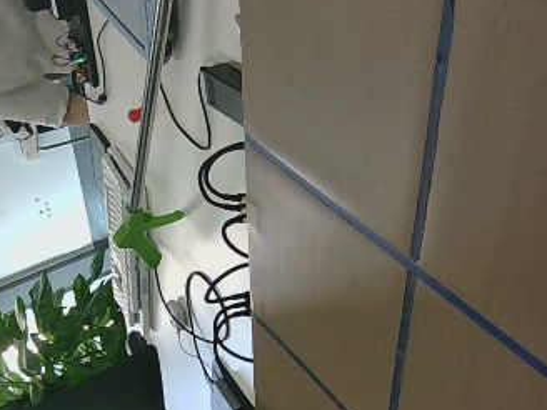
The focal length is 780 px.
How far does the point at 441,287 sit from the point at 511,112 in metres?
0.162

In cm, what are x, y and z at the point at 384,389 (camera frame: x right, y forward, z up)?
(10.1, 71.9, -16.9)

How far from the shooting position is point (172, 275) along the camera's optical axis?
1.348m

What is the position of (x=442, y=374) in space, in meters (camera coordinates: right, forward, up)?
(0.134, 0.630, -0.135)

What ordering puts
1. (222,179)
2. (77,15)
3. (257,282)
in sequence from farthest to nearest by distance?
1. (77,15)
2. (222,179)
3. (257,282)

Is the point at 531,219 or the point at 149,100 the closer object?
the point at 531,219

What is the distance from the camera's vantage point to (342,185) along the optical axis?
657mm

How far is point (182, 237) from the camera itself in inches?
48.76

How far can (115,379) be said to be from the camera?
1071 millimetres

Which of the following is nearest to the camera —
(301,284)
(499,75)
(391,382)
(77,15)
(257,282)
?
(499,75)

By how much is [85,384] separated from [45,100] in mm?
857

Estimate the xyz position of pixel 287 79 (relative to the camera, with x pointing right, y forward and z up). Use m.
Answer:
(0.011, 0.671, 0.106)

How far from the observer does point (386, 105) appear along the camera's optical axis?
1.885 feet

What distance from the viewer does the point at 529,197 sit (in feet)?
1.609

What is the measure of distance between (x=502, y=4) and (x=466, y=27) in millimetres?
31

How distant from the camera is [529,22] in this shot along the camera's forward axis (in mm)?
448

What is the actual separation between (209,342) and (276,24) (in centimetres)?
74.1

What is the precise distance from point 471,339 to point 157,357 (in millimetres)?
617

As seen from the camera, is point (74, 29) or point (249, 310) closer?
point (249, 310)

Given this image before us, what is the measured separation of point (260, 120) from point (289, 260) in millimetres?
147

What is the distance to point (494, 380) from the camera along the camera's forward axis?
1.904 feet

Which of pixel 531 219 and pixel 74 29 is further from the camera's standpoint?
pixel 74 29

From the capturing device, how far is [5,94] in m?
1.615
